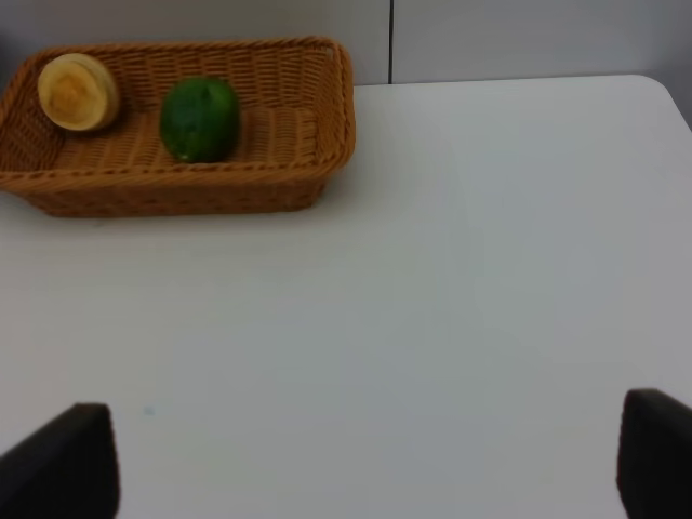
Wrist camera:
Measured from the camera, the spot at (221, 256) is 52 cm away.
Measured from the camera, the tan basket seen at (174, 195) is 51 cm away.
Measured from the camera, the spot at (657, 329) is 46 cm away.
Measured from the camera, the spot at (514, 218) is 54 cm away.
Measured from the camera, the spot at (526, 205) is 55 cm away.
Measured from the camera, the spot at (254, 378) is 44 cm away.
